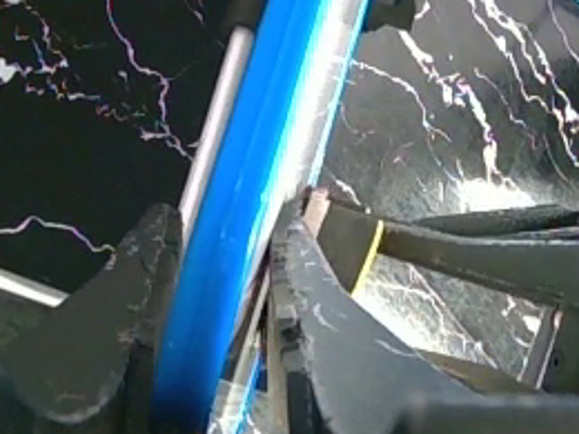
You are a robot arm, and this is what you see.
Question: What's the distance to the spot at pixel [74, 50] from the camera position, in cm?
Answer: 26

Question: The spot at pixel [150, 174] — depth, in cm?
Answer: 28

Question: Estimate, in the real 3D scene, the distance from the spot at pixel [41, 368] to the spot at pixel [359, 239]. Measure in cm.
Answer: 11

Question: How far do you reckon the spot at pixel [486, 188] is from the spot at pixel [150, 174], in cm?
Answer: 19

